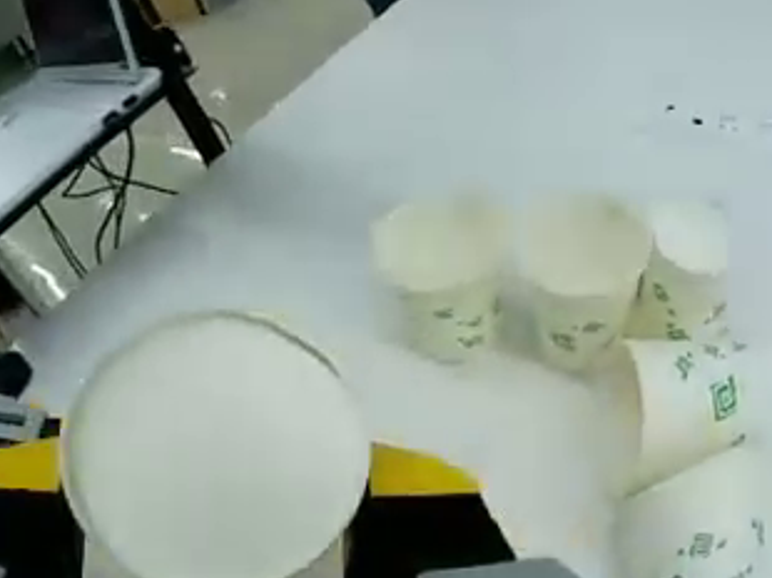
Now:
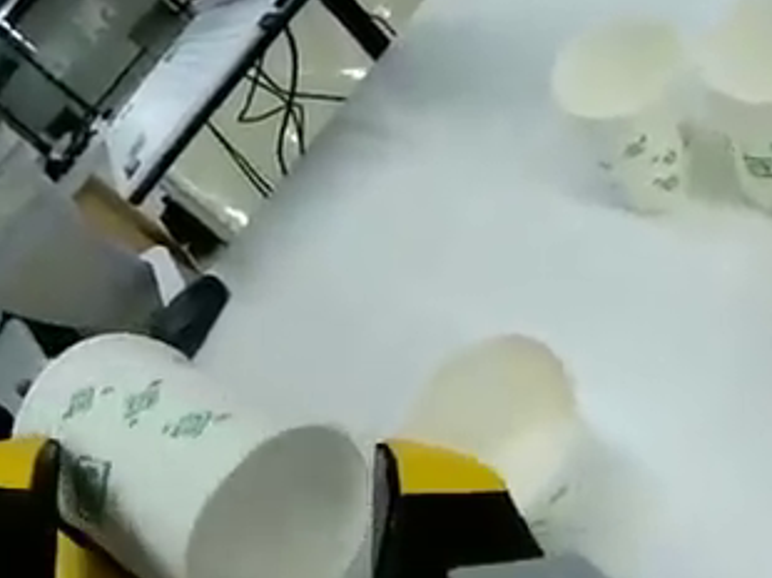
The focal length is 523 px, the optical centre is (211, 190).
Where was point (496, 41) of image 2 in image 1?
[328, 173]
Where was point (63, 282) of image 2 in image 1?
out of view
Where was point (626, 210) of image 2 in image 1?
[426, 358]
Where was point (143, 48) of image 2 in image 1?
out of view
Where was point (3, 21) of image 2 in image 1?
out of view
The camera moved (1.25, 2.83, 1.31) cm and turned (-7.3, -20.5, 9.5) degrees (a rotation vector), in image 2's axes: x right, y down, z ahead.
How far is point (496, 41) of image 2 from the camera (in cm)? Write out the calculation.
In image 1: (328, 173)
Lens distortion: too large to triangulate
Depth by eye ≈ 42.0 cm
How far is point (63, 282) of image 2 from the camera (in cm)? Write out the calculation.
In image 1: out of view, so can't triangulate
Depth by eye ≈ 100.9 cm
